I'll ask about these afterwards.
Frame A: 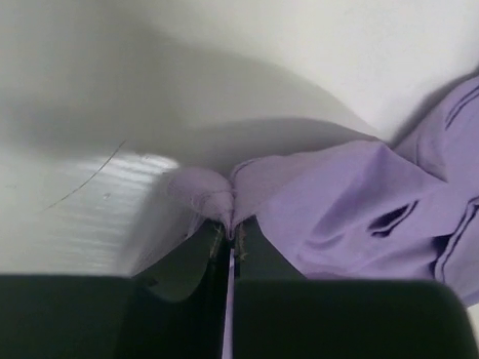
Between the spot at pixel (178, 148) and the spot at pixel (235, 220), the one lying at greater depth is the spot at pixel (178, 148).
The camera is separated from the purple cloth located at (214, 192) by 5.7 inches.
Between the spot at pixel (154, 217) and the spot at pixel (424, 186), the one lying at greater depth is the spot at pixel (424, 186).
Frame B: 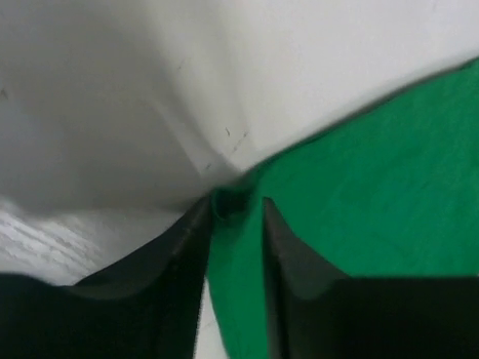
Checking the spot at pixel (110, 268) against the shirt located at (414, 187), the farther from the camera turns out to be the shirt located at (414, 187).
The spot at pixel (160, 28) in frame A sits 4.7 inches from the camera.
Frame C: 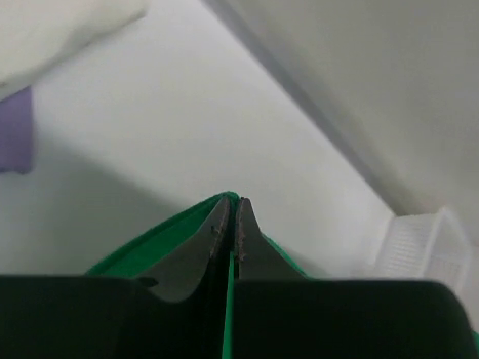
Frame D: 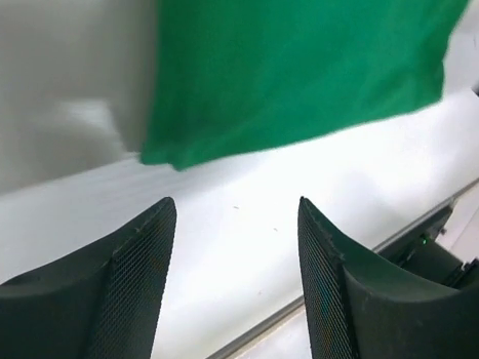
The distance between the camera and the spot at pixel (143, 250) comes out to 4.1 inches.
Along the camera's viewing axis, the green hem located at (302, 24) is 6.2 inches out.
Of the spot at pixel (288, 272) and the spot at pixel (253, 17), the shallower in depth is the spot at pixel (253, 17).
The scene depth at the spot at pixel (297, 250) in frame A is 7.7 inches.
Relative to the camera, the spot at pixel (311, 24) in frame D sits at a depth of 6.3 inches.
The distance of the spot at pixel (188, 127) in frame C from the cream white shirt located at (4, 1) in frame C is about 8.8 inches.
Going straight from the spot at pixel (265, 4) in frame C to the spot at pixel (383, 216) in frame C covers 22.0 inches.
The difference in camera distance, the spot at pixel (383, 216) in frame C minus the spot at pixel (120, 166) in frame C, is 16.7 inches.
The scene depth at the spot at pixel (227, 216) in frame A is 4.8 inches.
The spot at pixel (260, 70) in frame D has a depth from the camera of 6.2 inches.
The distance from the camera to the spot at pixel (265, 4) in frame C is 17.2 inches.
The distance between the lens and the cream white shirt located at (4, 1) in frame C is 11.3 inches.
